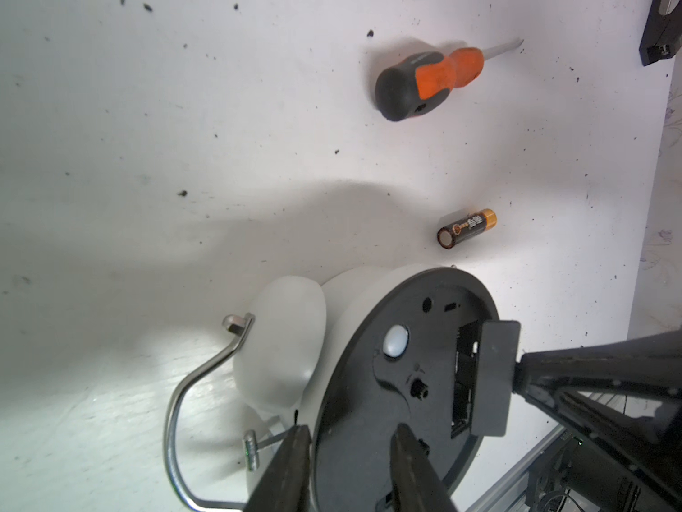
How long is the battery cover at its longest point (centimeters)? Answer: 5.4 cm
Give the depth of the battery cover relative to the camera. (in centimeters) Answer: 14.0 cm
